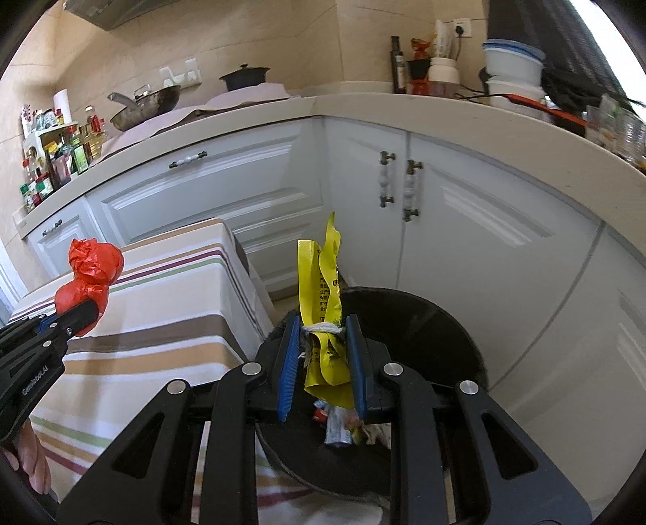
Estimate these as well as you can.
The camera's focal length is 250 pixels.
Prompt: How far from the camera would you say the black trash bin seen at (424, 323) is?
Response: Approximately 0.310 m

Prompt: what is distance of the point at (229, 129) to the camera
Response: Approximately 0.585 m

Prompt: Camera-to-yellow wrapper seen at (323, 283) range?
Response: Approximately 0.116 m

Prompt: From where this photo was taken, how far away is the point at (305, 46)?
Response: Approximately 0.809 m

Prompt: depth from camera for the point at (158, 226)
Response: Approximately 0.665 m

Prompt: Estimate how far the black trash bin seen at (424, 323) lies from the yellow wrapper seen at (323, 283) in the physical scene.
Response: Approximately 0.248 m

